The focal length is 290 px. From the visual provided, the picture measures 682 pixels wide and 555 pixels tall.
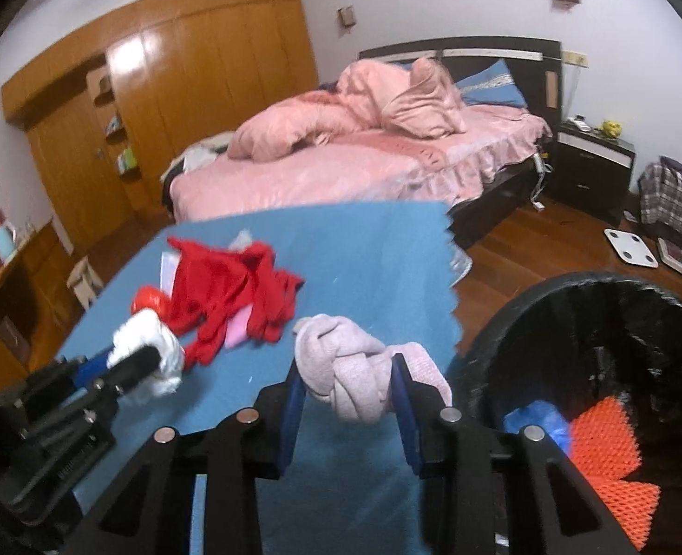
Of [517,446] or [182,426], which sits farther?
[182,426]

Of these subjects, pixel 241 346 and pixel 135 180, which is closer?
pixel 241 346

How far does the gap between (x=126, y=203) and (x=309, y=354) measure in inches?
143.55

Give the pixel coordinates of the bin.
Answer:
(627,324)

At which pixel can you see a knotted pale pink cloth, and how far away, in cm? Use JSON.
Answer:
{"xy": [348, 367], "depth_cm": 11.0}

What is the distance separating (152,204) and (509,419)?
3351 mm

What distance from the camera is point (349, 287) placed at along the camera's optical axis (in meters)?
0.29

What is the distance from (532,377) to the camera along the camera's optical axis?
20.3 cm

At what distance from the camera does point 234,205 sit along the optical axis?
2.208 feet

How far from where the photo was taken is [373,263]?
31.0 centimetres

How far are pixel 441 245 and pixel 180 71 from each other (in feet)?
10.49

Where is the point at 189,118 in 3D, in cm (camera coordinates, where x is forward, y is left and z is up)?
(233.4, 158.5, 166.9)

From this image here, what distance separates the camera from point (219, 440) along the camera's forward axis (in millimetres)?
62

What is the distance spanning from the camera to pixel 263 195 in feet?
2.27

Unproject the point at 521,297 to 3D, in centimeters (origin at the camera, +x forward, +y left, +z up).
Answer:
(20.9, -15.5, -1.5)

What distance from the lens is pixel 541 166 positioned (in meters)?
1.15

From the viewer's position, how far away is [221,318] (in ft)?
0.84

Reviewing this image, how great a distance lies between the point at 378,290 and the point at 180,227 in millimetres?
479

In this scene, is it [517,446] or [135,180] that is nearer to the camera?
[517,446]
